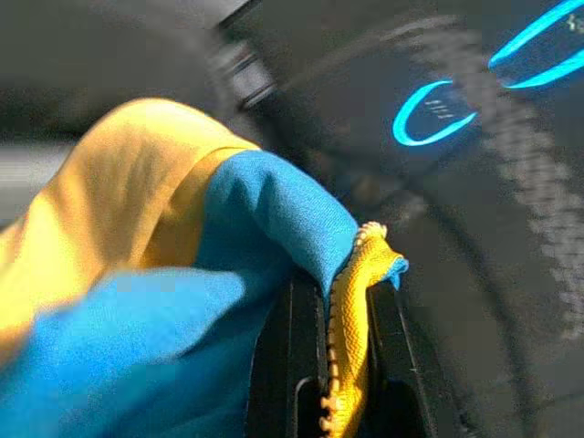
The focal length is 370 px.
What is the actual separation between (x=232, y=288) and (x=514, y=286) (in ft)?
0.882

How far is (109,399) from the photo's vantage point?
85mm

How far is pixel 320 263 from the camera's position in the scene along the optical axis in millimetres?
85

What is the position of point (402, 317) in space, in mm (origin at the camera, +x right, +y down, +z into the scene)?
(24, 22, 78)

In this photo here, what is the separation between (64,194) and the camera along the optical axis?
5.78 inches

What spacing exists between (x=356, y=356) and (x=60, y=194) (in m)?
0.135

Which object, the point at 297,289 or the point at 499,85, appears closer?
the point at 297,289

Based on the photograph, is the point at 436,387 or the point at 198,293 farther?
the point at 198,293

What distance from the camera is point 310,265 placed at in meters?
0.086

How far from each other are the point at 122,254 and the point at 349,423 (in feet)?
0.319

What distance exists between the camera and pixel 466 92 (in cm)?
26.8

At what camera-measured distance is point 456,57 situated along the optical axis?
264 millimetres

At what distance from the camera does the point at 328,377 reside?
2.76 inches

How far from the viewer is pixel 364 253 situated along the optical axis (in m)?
0.086

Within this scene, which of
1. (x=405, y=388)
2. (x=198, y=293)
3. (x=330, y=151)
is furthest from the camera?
(x=330, y=151)

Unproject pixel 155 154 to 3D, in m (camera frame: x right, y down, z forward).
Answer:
(-0.048, -0.020, 0.129)

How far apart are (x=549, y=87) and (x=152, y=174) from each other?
0.264 metres

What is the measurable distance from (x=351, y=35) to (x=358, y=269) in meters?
0.250

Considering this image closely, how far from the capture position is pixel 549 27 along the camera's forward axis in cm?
24.0

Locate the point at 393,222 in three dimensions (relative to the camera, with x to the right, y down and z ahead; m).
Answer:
(0.086, 0.009, 0.307)

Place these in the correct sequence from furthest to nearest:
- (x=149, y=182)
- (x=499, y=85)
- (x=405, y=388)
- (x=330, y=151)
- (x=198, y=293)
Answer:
(x=330, y=151) → (x=499, y=85) → (x=149, y=182) → (x=198, y=293) → (x=405, y=388)

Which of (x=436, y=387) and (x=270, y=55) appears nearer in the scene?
(x=436, y=387)

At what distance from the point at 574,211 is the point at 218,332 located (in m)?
0.276
